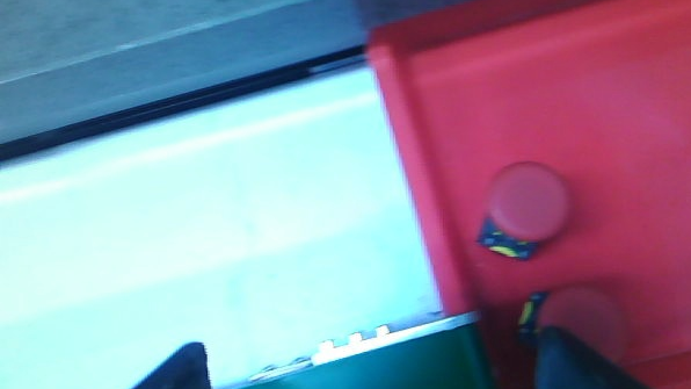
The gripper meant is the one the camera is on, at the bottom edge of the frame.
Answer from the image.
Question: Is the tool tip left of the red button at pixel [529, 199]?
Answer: Yes

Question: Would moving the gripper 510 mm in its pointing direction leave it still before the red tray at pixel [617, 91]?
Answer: No

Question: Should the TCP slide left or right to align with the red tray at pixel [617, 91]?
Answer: Right

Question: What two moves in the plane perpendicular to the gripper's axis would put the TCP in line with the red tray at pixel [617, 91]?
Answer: 147 mm right, 26 mm up

